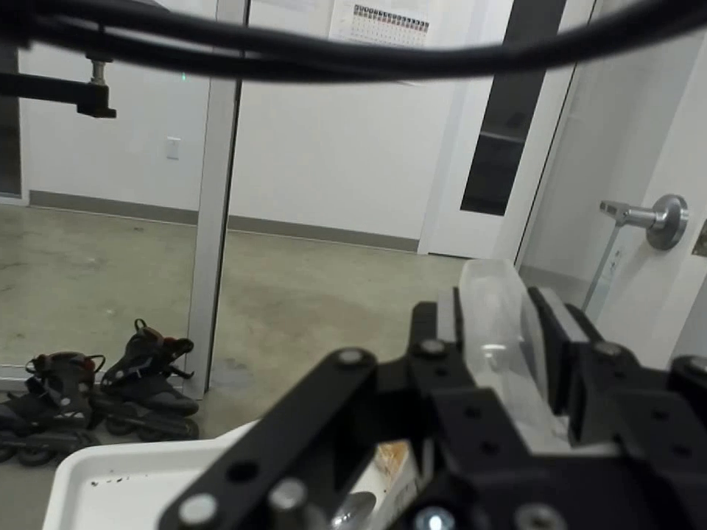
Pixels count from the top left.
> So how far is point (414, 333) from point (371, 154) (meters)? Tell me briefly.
approx 3.23 m
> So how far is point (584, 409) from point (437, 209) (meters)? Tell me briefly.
approx 3.41 m
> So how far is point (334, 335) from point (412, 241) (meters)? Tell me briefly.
approx 1.42 m
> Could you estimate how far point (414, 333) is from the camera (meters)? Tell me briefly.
Around 0.14 m.
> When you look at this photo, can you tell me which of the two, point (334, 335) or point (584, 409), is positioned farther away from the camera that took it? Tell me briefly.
Farther: point (334, 335)
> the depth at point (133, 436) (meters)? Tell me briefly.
Approximately 1.46 m.
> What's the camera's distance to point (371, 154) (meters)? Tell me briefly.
It's 3.29 m away.
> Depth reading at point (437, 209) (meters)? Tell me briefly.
3.48 m, roughly.
